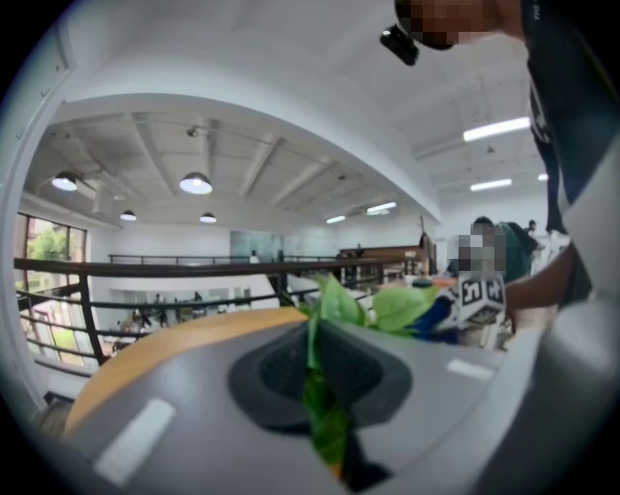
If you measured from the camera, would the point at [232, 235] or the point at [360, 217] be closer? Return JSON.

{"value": "point at [232, 235]"}

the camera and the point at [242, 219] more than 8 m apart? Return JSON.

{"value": false}

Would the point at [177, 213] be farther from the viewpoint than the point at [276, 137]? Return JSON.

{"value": true}

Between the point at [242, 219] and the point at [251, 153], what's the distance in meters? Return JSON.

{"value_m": 3.25}

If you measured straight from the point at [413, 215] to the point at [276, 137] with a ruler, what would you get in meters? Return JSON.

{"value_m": 5.47}

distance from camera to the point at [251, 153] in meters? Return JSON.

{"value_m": 3.45}

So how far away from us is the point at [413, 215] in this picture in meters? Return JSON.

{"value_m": 5.16}

